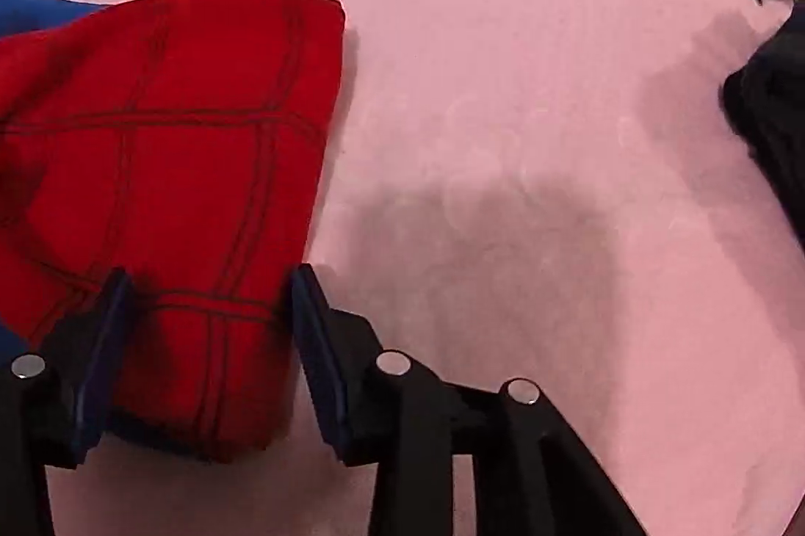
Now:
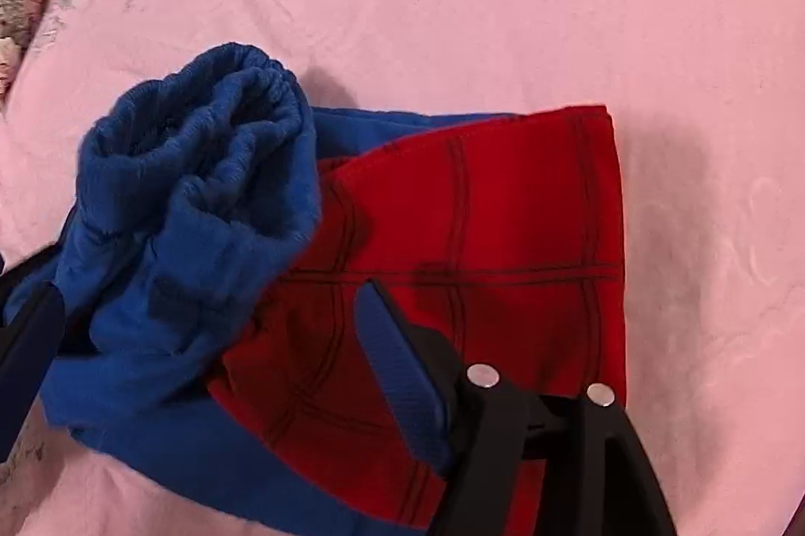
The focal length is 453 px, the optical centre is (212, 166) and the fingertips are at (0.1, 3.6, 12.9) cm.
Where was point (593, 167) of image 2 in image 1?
[301, 38]
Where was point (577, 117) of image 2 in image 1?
out of view
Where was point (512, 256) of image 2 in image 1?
[192, 99]
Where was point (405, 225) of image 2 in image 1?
[101, 72]
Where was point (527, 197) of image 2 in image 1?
[221, 52]
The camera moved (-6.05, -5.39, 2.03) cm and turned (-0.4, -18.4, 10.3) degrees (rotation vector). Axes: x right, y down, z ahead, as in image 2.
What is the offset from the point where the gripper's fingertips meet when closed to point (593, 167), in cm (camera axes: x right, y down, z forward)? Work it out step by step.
Same point in image 1: (301, 38)
Lens distortion: large, but it has little effect on this depth
With the camera's turn undone = (301, 38) rotated by (0.4, 18.4, -10.3) degrees = (438, -10)
Shift in y = -10 - 167 = -177 px
Pixels from centre = -10 - 166 = -176 px
Depth = (focal length * move down - pixels from centre * move ahead) / shift = (453 * (-5.39) - (-176) * 2.03) / (-177) = (-2441.67 - (-357.28)) / (-177) = -2084.39 / (-177) = 11.8 cm
Right of the camera ~ 13.5 cm
Down from the camera ~ 0.0 cm
From the fingertips = (right, down, depth) - fingertips = (13.5, 0.0, 11.8) - (0.1, 3.6, 12.9) = (13.4, -3.6, -1.1) cm
Is that point where the fingertips would close? no
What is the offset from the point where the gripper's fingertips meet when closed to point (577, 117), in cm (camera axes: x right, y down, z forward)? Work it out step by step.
Same point in image 1: out of view, so can't triangulate
Estimated depth ~ 12.0 cm
Right of the camera ~ 12.8 cm
Down from the camera ~ -1.7 cm
From the fingertips = (right, down, depth) - fingertips = (12.8, -1.7, 12.0) - (0.1, 3.6, 12.9) = (12.7, -5.3, -0.9) cm
Is that point where the fingertips would close? no
